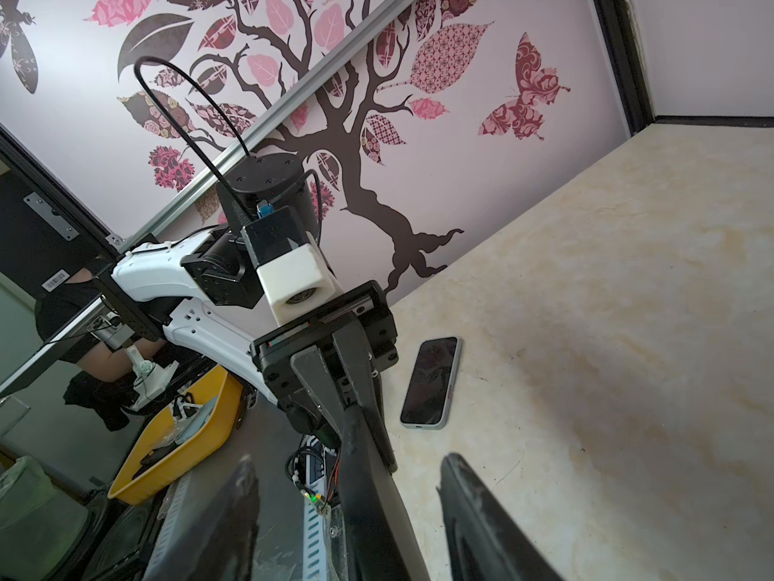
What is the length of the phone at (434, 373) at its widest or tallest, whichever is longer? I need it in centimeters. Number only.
14.7
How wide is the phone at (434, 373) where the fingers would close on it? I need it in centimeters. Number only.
6.8
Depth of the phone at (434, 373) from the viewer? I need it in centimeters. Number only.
52.6
